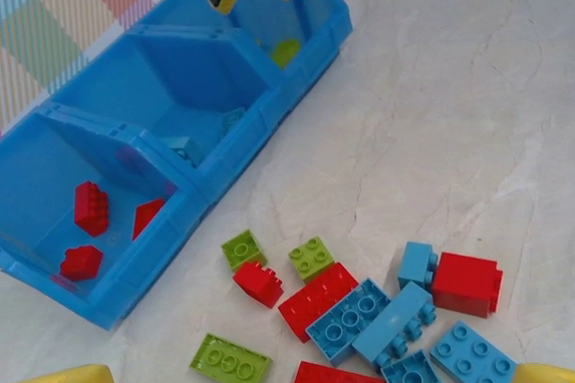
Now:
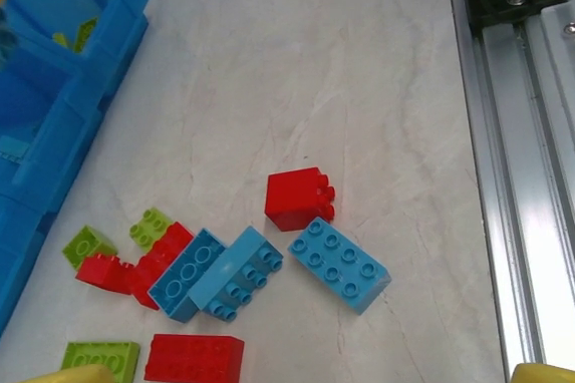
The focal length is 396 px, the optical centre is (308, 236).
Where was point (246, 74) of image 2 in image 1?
[430, 134]
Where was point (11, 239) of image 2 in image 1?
[181, 219]
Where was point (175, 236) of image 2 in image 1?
[337, 275]
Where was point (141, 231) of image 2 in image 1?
[303, 256]
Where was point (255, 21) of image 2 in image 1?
[449, 85]
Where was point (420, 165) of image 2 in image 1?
out of view
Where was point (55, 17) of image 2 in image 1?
[257, 25]
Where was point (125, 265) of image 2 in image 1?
[277, 280]
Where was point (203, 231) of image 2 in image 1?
[367, 280]
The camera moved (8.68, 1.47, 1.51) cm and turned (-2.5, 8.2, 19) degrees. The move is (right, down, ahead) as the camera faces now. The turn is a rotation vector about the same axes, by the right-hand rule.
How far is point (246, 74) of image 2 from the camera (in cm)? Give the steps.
In image 1: (430, 134)
Lens distortion: small
Without the rotation = (430, 134) rotated by (2.5, -8.2, -19) degrees = (331, 94)
Disparity in x = 331 - 246 = 85 px
Pixels from centre = 331 - 308 = 23 px
Depth = (focal length × move right - pixels from centre × move ahead) / disparity = (396 × 8.68 - 23 × 1.51) / 85 = (3437.28 - 34.73) / 85 = 3402.55 / 85 = 40.0 cm
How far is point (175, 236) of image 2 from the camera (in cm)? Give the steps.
In image 1: (337, 275)
Lens distortion: small
Without the rotation = (337, 275) rotated by (2.5, -8.2, -19) degrees = (289, 256)
Disparity in x = 289 - 175 = 114 px
Pixels from centre = 289 - 308 = -19 px
Depth = (focal length × move right - pixels from centre × move ahead) / disparity = (396 × 8.68 - (-19) × 1.51) / 114 = (3437.28 - (-28.69)) / 114 = 3465.97 / 114 = 30.4 cm
